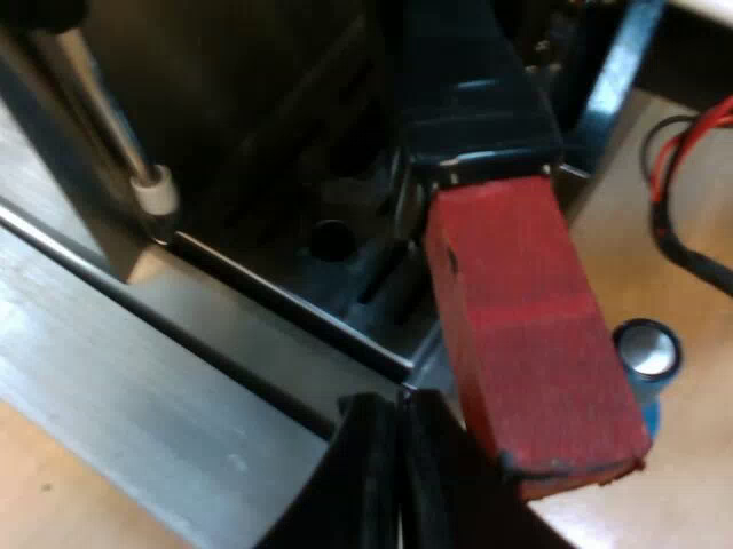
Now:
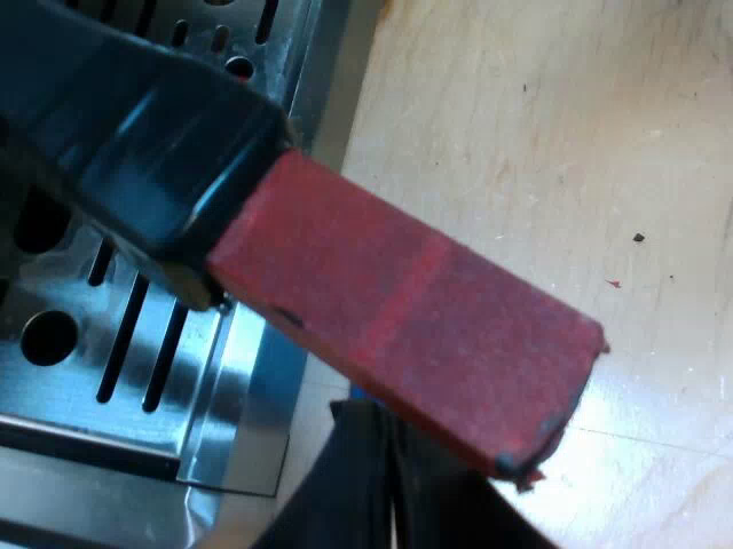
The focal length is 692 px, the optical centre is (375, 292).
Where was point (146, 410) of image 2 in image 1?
[394, 322]
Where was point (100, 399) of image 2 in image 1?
[361, 301]
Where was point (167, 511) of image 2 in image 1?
hidden
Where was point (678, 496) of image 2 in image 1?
out of view
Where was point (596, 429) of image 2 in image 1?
out of view
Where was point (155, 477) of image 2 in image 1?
[386, 376]
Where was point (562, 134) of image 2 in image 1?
out of view
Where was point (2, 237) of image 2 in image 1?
[316, 156]
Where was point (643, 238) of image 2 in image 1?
out of view
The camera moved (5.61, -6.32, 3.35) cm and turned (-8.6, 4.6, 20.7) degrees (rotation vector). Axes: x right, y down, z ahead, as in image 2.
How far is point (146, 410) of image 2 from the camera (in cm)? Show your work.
Same point in image 1: (394, 322)
Lens distortion: small
Corrected for the turn = (394, 322) rotated by (8.6, -4.6, -20.7) degrees = (330, 221)
Disparity in y = 221 - 410 = -189 px
Pixels from centre = 221 - 292 = -71 px
Depth = (focal length × move down - pixels from centre × move ahead) / disparity = (692 × (-6.32) - (-71) × 3.35) / (-189) = (-4373.44 - (-237.85)) / (-189) = -4135.59 / (-189) = 21.9 cm
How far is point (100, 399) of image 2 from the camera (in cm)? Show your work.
Same point in image 1: (361, 301)
Lens distortion: small
Corrected for the turn = (361, 301) rotated by (8.6, -4.6, -20.7) degrees = (291, 213)
Disparity in x = 291 - 100 = 191 px
Pixels from centre = 291 - 375 = -84 px
Depth = (focal length × move right - pixels from centre × move ahead) / disparity = (692 × 5.61 - (-84) × 3.35) / 191 = (3882.12 - (-281.4)) / 191 = 4163.52 / 191 = 21.8 cm
